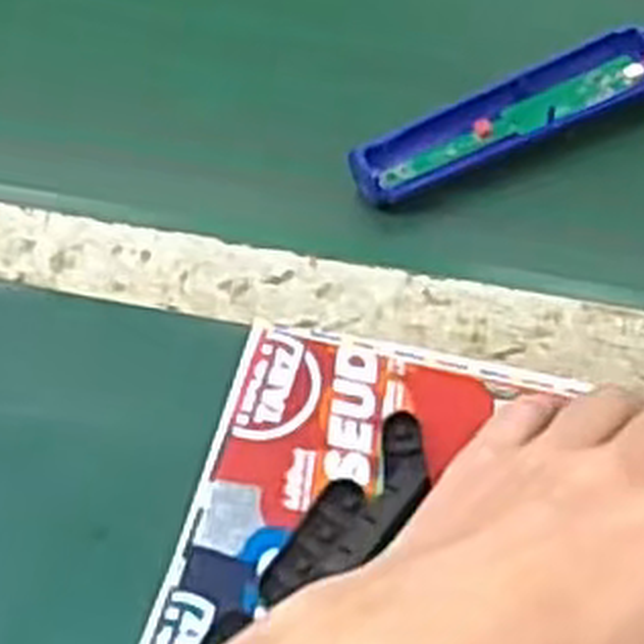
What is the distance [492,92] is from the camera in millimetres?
530

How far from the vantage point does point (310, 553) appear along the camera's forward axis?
409 mm

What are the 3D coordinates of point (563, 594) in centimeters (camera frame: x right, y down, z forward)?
(6.1, 6.8, 30.7)

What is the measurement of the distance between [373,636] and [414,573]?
2.5 cm

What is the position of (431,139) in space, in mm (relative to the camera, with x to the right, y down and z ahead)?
(48, -80, 522)

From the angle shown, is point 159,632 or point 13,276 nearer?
point 159,632

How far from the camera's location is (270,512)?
42.7 centimetres

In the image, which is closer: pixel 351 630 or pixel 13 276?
pixel 351 630

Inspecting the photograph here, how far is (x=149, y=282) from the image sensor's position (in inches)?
19.66

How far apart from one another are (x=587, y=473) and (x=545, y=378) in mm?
112

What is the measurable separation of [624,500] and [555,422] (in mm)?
50

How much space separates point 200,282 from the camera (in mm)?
498

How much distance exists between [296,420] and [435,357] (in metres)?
0.055

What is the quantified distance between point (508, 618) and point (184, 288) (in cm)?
23.6

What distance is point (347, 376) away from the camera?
0.448 metres

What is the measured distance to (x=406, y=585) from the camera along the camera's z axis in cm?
30.9

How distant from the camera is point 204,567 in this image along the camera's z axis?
41.9 cm

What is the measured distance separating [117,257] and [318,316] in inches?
3.51

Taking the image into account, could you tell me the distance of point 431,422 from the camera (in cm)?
43.0

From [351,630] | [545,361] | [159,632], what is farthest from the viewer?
[545,361]

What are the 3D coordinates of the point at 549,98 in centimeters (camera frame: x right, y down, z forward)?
(10.3, -10.1, 53.0)

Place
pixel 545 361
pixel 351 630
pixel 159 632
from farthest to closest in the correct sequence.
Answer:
pixel 545 361 > pixel 159 632 > pixel 351 630
